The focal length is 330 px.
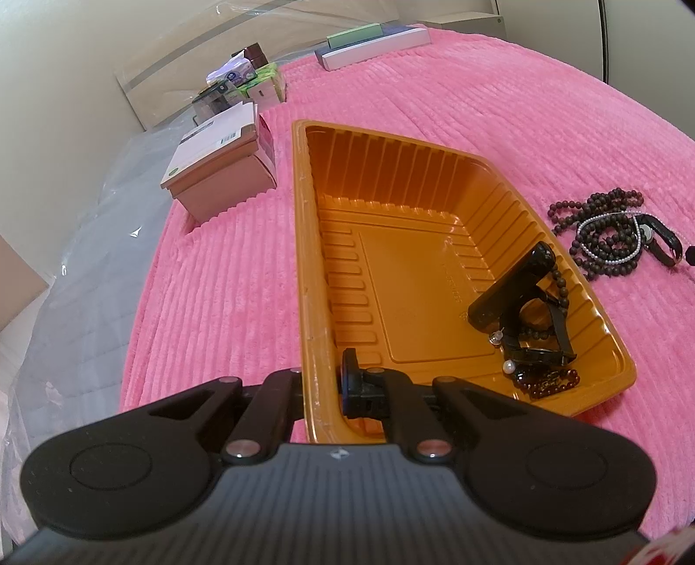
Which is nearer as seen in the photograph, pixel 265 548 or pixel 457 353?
pixel 265 548

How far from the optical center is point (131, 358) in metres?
0.347

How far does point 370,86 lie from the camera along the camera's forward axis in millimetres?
643

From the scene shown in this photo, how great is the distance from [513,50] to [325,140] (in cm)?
78.6

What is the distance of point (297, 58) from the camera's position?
115.5 cm

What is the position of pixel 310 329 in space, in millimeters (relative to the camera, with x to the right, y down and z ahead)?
(-14, 17, 119)

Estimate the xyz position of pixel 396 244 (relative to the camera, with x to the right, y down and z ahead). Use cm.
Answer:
(4.1, -3.2, 26.6)

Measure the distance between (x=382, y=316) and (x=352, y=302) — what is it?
0.022 meters

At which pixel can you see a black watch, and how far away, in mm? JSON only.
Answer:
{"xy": [514, 296], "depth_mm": 200}

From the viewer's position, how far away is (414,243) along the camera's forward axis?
27.2cm

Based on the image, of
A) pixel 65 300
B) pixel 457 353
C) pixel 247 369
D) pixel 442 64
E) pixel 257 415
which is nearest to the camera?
pixel 257 415

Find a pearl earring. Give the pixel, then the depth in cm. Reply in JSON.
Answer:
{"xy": [508, 367], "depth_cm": 19.8}

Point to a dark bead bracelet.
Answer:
(549, 384)

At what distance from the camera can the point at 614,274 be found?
0.709ft

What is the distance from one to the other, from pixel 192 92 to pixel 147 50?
1.330 feet

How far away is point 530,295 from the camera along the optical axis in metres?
0.197

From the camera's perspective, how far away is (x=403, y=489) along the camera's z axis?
0.160 feet

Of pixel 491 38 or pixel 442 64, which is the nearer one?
pixel 442 64

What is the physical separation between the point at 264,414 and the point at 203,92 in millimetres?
749

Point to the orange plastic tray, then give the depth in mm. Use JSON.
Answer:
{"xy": [300, 217], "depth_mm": 161}

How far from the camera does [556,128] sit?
0.367 metres
